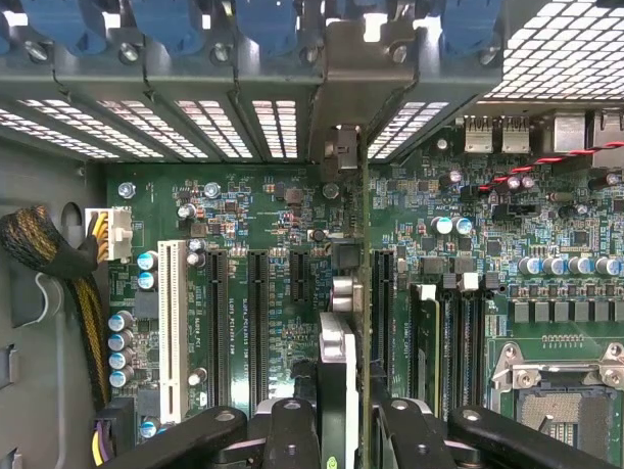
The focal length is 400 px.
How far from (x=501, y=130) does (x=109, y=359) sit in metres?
0.218

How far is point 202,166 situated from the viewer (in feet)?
0.657

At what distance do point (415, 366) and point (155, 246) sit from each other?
0.468 ft

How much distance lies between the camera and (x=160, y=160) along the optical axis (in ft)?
0.637

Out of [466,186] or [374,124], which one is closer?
[374,124]

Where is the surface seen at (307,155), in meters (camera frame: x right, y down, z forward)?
(-0.002, -0.035, 0.181)

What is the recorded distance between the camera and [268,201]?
0.201 m

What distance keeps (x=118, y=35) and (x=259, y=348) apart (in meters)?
0.152

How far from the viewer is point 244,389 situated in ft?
0.657

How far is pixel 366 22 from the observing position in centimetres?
9.0

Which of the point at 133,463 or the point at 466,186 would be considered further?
the point at 466,186

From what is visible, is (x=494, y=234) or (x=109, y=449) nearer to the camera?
(x=109, y=449)

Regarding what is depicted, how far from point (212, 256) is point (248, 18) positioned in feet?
0.435

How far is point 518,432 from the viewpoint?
0.291 ft

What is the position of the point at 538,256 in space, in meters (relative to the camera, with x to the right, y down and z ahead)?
(0.117, 0.012, 0.204)

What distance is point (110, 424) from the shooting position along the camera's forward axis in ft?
0.592

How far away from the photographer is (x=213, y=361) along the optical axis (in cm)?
19.9

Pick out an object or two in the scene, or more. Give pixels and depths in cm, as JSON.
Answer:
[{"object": "motherboard", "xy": [267, 206], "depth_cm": 20.1}, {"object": "empty CPU socket", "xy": [567, 403], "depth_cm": 20.3}, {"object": "gpu", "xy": [337, 372], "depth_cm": 12.3}]
